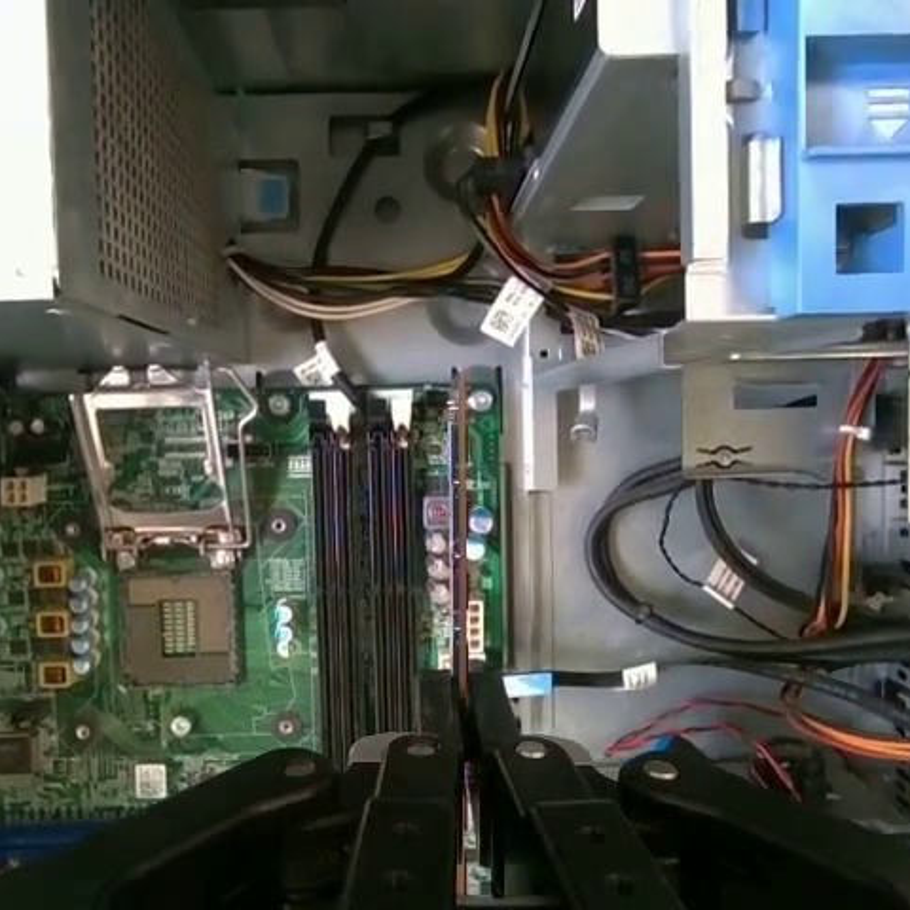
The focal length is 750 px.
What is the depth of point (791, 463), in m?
0.228
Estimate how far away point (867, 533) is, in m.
0.289
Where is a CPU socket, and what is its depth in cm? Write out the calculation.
Location: (171, 628)
Edges: (124, 628), (236, 628)
Span in the image = 236 − 124 = 112 px
True span ≈ 4.1 cm
Distance from the camera = focal length × true span ÷ span in the image = 750 × 4.1 ÷ 112 = 27.5 cm
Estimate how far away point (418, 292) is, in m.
0.266
